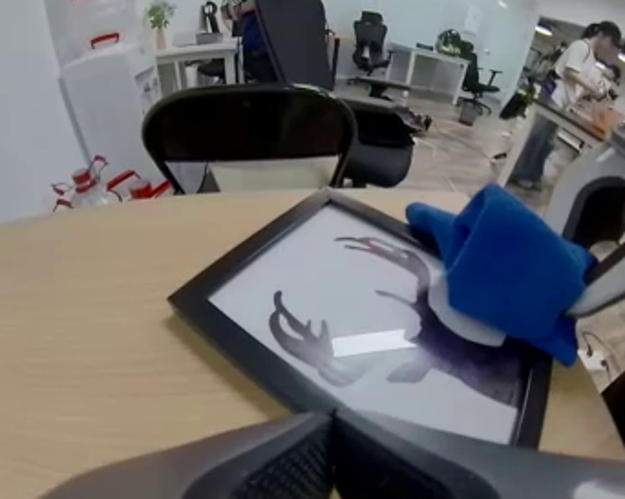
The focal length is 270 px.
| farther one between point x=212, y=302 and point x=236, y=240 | point x=236, y=240 |
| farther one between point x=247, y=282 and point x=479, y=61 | point x=479, y=61 |
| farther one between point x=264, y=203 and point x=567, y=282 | point x=264, y=203 |
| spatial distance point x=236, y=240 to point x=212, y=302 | 6.2 cm |
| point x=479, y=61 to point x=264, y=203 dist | 579.3 cm |
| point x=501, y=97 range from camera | 417.5 cm |
